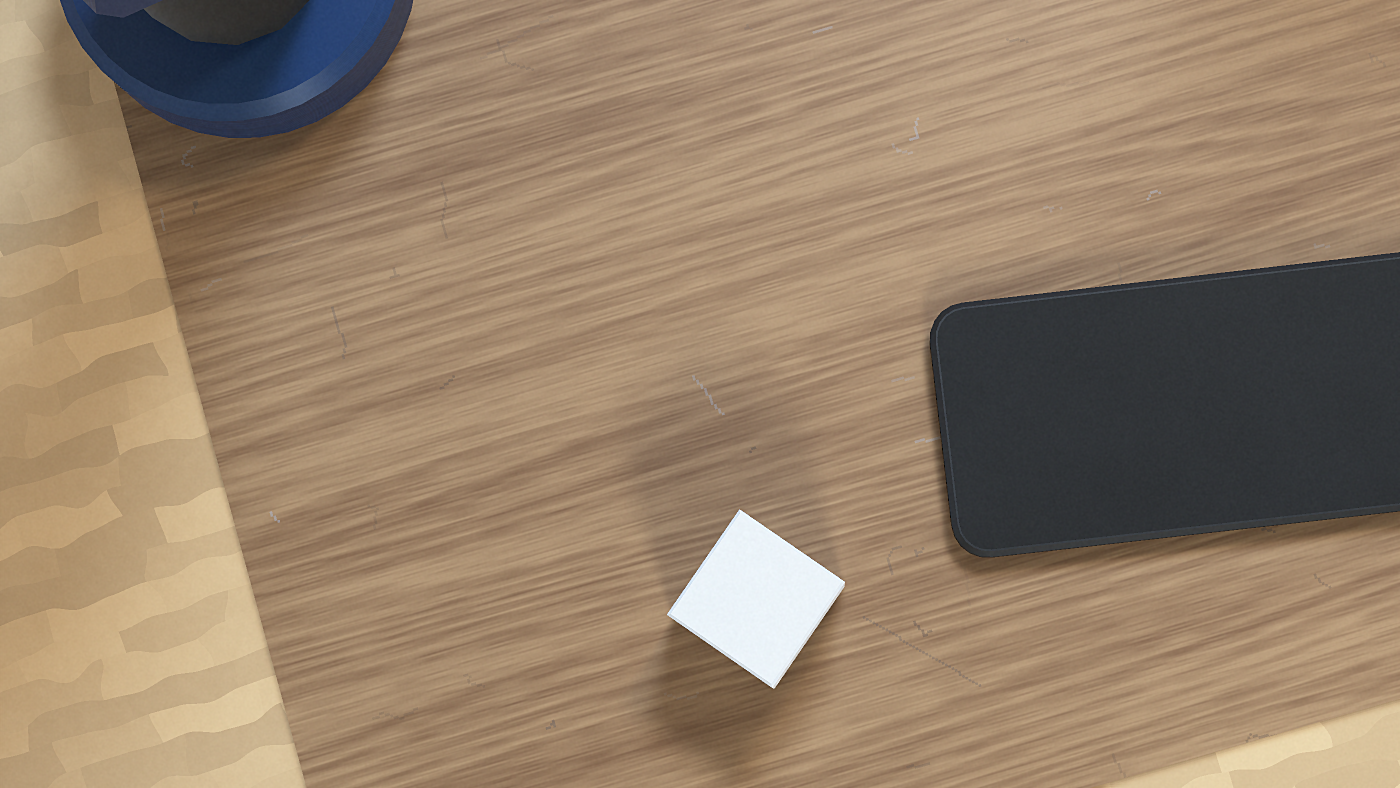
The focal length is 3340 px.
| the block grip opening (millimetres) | 34 |
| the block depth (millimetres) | 887 |
